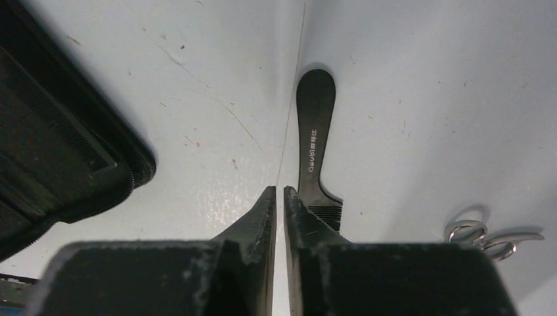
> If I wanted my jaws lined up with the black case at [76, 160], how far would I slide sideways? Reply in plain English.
Roughly 13.2 centimetres to the left.
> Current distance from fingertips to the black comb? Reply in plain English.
6.0 centimetres.
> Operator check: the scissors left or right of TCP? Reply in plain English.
I'm going with right.
